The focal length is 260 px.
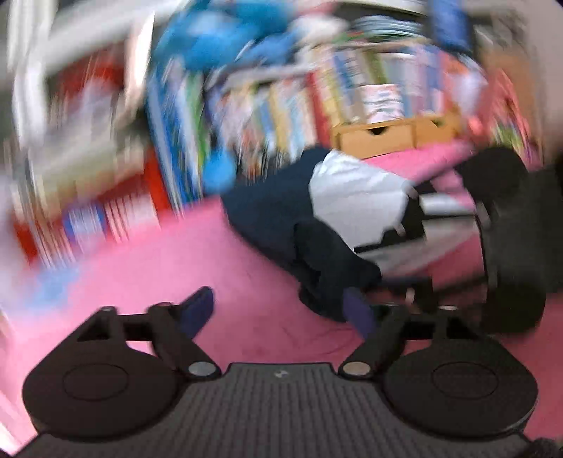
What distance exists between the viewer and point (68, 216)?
1.197ft

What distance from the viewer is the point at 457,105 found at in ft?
2.01

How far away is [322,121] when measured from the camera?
0.52 metres

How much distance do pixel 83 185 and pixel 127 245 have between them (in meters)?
0.13

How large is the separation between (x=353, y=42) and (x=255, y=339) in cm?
71.4

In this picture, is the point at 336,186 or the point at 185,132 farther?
the point at 185,132

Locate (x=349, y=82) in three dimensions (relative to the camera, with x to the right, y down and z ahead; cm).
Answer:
(17.2, -35.8, 56.5)

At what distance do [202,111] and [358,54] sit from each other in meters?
0.43

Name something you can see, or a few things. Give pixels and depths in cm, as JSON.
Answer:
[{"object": "garment", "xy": [282, 211], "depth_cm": 29.6}]

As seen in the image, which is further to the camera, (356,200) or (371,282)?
(356,200)

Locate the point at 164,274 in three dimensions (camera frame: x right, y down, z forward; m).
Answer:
(-0.145, 0.059, 0.302)

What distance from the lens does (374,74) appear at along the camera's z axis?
1.890ft

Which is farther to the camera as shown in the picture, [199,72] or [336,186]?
[199,72]

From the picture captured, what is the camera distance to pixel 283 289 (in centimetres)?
24.1

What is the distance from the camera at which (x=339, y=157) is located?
37.5 cm

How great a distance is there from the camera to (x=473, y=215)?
0.13 m

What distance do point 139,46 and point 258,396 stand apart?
1.688ft

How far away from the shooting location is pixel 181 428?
1.53 inches
